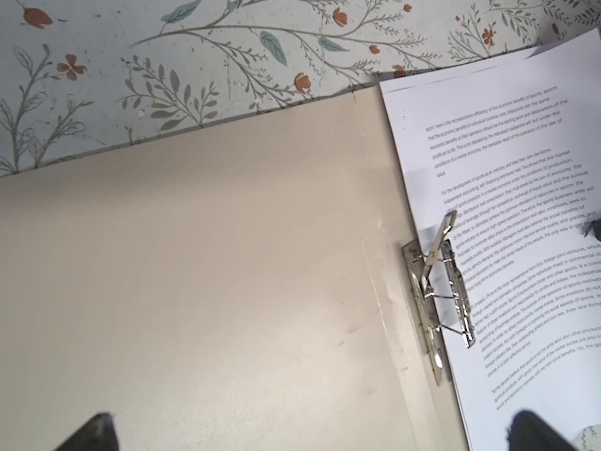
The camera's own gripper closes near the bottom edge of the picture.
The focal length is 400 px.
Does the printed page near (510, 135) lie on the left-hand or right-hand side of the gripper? Right
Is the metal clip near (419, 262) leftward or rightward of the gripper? Right
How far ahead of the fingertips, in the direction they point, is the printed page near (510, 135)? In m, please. 0.253m
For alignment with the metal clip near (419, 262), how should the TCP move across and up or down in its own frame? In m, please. 0.078m to the right / 0.068m down
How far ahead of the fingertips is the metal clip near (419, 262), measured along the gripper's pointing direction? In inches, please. 6.6in
